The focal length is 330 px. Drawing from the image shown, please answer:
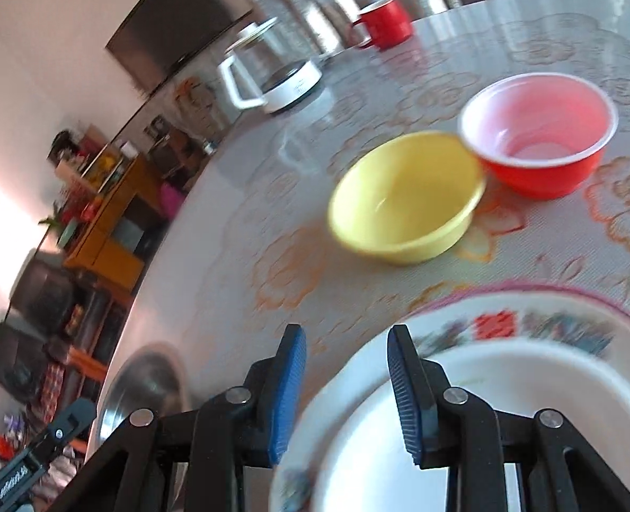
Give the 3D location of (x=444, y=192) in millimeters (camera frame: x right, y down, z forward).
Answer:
(98, -48, 230)

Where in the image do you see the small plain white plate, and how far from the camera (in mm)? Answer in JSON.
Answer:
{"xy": [406, 508], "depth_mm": 125}

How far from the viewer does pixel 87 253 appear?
2.144m

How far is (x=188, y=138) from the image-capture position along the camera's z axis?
2.315 m

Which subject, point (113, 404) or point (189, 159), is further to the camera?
point (189, 159)

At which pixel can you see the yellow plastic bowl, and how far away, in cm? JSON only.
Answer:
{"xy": [406, 200], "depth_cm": 24.9}

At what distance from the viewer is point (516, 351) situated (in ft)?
0.376

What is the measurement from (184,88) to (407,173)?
7.508 ft

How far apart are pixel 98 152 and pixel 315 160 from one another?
3.222 m

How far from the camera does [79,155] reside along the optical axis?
2.430 metres

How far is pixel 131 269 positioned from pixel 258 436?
288.1cm

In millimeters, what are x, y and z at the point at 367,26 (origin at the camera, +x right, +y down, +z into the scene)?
(88, -429, 493)

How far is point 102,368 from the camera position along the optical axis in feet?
6.539

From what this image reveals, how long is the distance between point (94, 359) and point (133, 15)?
2.512 meters

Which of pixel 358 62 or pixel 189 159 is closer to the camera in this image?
pixel 358 62

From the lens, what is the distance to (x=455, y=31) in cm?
41.3

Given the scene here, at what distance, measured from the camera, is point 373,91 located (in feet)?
1.379

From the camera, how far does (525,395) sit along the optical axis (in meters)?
0.114

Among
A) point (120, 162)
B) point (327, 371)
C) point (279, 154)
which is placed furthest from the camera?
point (120, 162)
